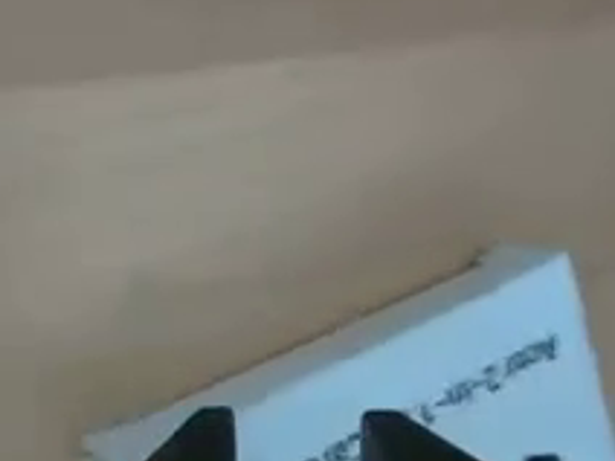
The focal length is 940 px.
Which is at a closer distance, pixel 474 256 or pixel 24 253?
pixel 24 253

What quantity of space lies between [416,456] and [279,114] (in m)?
0.075

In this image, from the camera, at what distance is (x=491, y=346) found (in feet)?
0.495

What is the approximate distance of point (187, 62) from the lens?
0.476 ft

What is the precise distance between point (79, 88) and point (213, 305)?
39mm

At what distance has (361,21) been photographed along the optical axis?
161mm

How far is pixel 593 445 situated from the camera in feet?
0.517

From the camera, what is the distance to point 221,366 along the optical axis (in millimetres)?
148

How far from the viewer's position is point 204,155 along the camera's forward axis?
14.7cm

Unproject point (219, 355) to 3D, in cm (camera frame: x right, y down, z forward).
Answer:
(-1.4, 2.0, 14.7)

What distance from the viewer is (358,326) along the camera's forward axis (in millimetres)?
156

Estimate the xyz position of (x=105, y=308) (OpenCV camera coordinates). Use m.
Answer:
(-0.030, 0.012, 0.138)

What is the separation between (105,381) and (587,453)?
3.09 inches

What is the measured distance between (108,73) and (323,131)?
0.037m

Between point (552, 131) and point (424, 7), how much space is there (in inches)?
1.37

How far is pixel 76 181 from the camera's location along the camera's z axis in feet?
0.447

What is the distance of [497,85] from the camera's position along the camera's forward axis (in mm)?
175

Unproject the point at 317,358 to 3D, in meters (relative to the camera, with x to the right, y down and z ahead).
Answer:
(0.001, 0.020, 0.147)

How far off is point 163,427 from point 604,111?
0.104m
